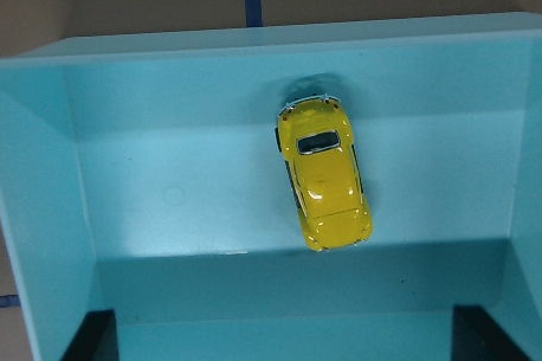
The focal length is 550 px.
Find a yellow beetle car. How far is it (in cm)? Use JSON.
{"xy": [313, 133], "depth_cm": 33.1}
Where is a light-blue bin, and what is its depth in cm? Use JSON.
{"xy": [136, 169], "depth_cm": 37.3}
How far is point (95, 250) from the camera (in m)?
0.393
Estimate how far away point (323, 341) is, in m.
0.392
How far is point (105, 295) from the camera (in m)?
0.405
